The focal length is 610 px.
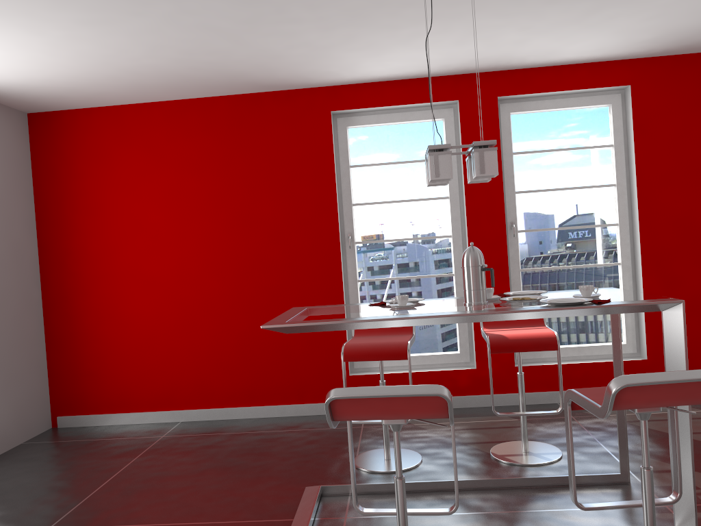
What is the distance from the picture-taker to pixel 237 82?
14.9 ft

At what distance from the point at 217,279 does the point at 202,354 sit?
62cm

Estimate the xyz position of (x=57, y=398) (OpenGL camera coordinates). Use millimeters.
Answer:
(-2421, -1124, -5023)

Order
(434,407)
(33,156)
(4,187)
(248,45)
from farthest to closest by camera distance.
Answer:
(33,156) → (4,187) → (248,45) → (434,407)

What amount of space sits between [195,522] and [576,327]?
3239 millimetres

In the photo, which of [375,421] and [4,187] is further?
[4,187]

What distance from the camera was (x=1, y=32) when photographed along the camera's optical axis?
10.8 feet

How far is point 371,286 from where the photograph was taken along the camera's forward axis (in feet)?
16.2

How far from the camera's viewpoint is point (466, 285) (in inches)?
110

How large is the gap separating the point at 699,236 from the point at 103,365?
15.8ft

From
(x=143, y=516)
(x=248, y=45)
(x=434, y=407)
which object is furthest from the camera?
(x=248, y=45)

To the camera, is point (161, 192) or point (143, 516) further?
point (161, 192)

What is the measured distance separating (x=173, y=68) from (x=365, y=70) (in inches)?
53.2

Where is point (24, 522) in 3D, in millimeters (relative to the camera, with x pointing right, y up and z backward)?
(-1684, -1344, -3141)

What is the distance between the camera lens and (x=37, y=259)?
498cm

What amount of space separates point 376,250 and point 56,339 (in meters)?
2.74

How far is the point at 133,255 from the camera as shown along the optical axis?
4.94m

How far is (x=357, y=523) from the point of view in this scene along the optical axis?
287 centimetres

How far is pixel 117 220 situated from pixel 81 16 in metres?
2.08

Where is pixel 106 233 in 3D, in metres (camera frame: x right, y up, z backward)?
(-1.99, 0.24, -4.96)

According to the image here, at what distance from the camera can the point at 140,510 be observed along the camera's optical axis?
3195mm

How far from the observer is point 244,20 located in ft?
11.1

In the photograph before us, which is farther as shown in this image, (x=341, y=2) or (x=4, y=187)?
(x=4, y=187)
